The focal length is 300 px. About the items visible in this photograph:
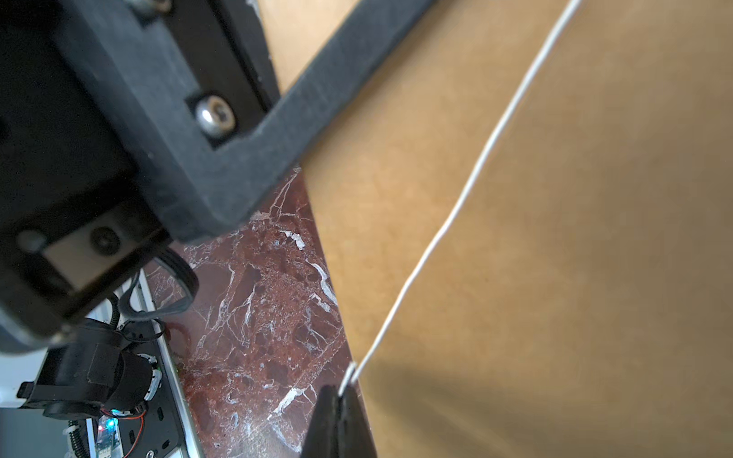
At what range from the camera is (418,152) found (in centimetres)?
7.3

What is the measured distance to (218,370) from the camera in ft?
1.284

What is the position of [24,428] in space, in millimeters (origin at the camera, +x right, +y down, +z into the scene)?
(-473, 258, 376)

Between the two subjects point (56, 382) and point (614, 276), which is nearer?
point (614, 276)

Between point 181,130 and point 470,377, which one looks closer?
point 181,130

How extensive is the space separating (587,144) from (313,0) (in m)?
0.064

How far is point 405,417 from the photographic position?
0.394 ft

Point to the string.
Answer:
(474,171)

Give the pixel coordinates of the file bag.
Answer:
(614, 232)

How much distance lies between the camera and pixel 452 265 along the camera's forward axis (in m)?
0.087

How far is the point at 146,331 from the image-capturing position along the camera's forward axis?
418 mm

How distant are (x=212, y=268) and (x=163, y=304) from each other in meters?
0.089

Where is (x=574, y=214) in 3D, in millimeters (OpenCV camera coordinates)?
(48, -3, 77)

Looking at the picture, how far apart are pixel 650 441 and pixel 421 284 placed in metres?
0.088

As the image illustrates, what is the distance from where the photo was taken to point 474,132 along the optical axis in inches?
2.77

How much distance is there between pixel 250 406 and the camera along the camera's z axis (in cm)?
36.6

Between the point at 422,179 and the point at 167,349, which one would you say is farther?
the point at 167,349

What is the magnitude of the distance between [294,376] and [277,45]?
1.260ft

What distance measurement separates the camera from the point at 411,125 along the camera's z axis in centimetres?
7.1
